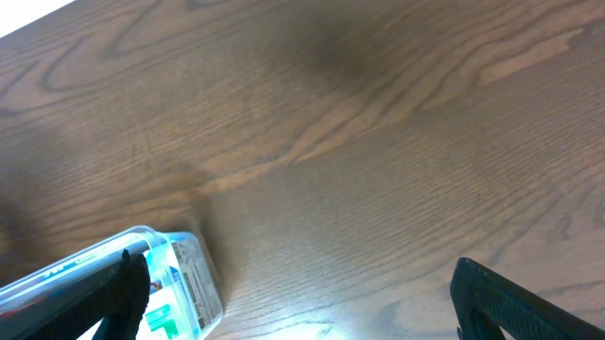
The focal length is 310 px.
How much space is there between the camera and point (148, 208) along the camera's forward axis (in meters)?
0.38

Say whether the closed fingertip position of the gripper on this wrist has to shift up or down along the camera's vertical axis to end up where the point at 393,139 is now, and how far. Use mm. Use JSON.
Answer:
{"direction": "up", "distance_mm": 68}

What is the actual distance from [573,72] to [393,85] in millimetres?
186

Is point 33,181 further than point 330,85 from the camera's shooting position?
Yes

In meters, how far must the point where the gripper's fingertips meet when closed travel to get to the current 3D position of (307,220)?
0.26

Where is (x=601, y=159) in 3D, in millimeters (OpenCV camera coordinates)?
(308, -10, 311)

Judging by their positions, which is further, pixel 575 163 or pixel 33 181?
pixel 33 181

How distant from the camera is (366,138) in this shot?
351 millimetres

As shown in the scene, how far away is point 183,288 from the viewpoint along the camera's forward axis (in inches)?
11.57

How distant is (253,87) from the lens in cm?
38.1

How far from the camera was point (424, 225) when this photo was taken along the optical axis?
0.33 metres

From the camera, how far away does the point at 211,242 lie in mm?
365

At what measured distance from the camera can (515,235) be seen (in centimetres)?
31.5

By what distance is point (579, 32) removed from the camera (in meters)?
0.33

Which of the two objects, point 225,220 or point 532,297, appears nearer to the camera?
point 532,297

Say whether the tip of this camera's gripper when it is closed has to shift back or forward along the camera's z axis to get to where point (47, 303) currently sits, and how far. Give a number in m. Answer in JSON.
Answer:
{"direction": "back", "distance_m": 0.036}

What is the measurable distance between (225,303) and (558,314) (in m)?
0.35

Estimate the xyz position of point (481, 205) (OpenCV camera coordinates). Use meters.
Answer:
(0.193, 0.039, 0.323)

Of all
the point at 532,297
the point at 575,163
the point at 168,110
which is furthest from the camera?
the point at 168,110

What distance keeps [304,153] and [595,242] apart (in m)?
0.31

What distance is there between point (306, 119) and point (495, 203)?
22.5 cm

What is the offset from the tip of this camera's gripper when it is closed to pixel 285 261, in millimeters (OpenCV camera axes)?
(-17, 70, 254)

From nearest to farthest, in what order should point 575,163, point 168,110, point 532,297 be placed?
point 532,297 < point 575,163 < point 168,110

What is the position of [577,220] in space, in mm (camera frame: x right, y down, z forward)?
(281, 52, 308)

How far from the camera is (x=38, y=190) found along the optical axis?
0.41 m

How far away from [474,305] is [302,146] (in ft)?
0.95

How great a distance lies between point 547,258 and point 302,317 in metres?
0.26
